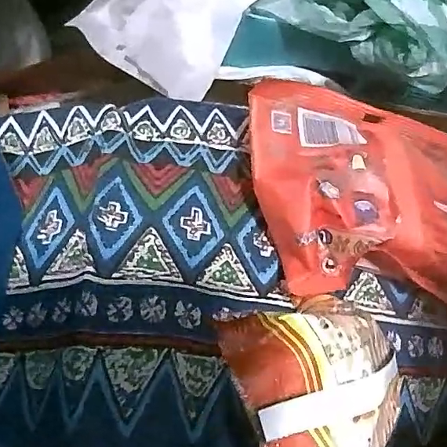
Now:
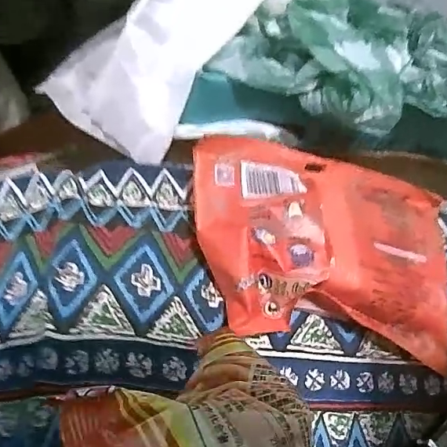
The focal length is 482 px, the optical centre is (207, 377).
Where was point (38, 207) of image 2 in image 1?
[76, 140]
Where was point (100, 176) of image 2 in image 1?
[146, 110]
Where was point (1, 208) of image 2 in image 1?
[33, 140]
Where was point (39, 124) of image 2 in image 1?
[63, 63]
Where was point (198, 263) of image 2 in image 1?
[250, 208]
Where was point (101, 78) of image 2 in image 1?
[139, 14]
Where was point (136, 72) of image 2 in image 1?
[179, 8]
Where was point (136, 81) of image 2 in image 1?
[179, 18]
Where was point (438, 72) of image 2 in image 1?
out of view
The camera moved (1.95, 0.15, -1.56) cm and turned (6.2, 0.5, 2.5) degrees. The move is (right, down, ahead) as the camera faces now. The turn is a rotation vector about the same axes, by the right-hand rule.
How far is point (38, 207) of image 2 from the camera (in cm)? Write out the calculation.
Same point in image 1: (76, 140)
Lens distortion: too large to triangulate
Depth by eye ~ 22.4 cm
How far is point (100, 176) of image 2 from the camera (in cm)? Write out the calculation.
Same point in image 1: (146, 110)
Lens distortion: too large to triangulate
Depth by eye ~ 23.0 cm
